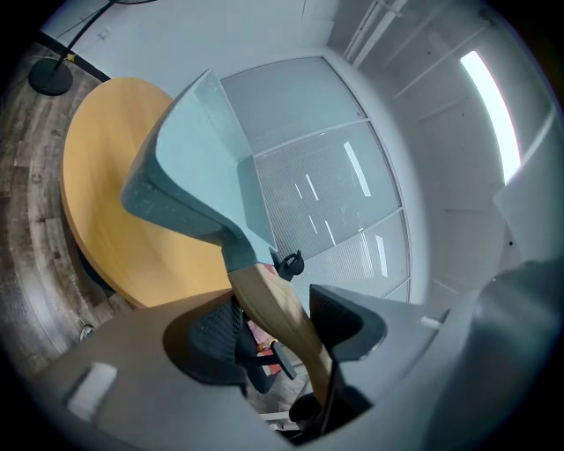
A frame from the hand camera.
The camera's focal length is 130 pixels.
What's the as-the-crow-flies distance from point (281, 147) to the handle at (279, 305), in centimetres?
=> 129.8
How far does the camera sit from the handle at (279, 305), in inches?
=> 2.8
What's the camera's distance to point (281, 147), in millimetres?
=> 1122
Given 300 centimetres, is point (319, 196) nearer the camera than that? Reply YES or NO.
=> YES
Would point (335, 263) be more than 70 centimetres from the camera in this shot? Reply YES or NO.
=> YES
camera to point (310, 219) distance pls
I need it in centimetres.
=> 121.3
